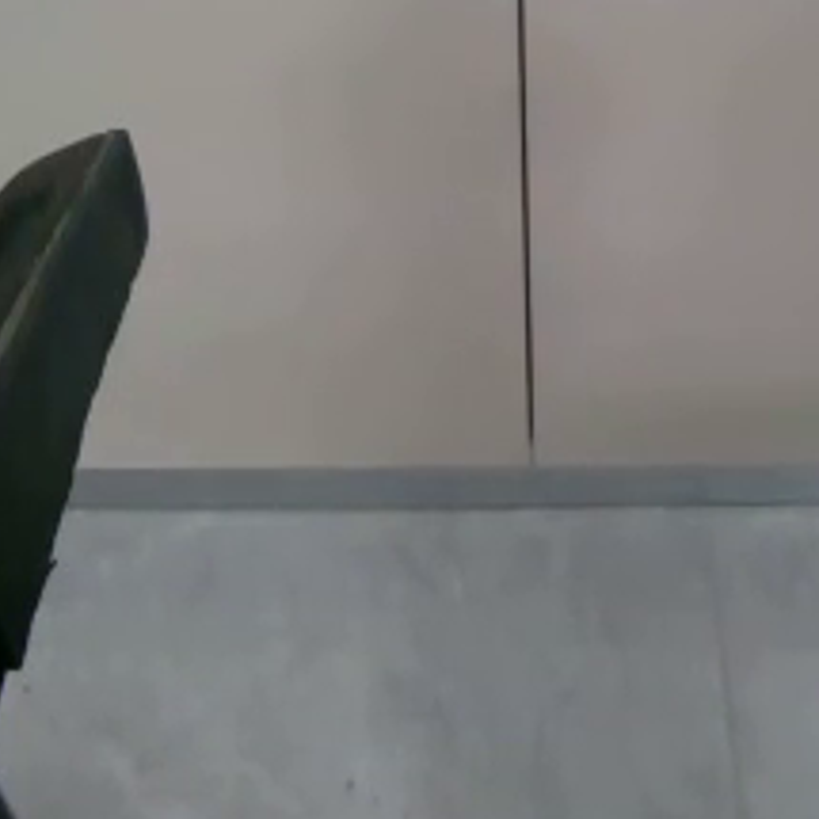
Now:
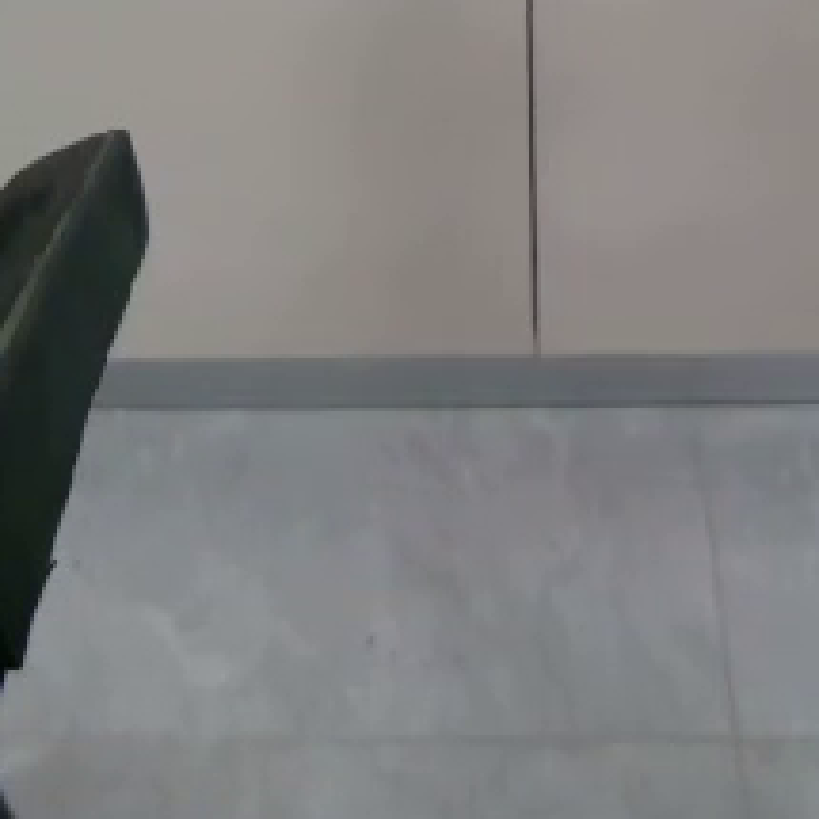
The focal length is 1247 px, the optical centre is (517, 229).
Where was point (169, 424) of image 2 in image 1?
[135, 526]
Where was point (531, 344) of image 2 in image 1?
[527, 455]
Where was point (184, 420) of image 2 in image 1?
[150, 522]
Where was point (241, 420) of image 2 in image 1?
[212, 521]
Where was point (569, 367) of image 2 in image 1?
[567, 466]
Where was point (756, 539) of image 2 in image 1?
[771, 661]
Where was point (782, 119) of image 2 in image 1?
[805, 222]
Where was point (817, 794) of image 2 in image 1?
out of view
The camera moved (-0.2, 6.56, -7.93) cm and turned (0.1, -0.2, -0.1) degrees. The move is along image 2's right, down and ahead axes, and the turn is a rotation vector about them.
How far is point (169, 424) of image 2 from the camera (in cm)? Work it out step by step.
Same point in image 1: (135, 526)
Lens distortion: small
Without the rotation = (135, 526) rotated by (-0.1, 0.2, 0.1) degrees = (139, 527)
Shift in y = 527 - 424 = 103 px
Pixels from centre = 527 - 229 = 298 px
Depth = (focal length * move down - pixels from centre * move ahead) / shift = (1247 * 6.56 - 298 * (-7.93)) / 103 = (8180.32 - (-2363.14)) / 103 = 10543.46 / 103 = 102.4 cm
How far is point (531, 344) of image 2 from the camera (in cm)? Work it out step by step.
Same point in image 1: (527, 455)
Lens distortion: small
Without the rotation = (527, 455) rotated by (-0.1, 0.2, 0.1) degrees = (531, 457)
Shift in y = 457 - 344 = 113 px
Pixels from centre = 457 - 229 = 228 px
Depth = (focal length * move down - pixels from centre * move ahead) / shift = (1247 * 6.56 - 228 * (-7.93)) / 113 = (8180.32 - (-1808.04)) / 113 = 9988.36 / 113 = 88.4 cm
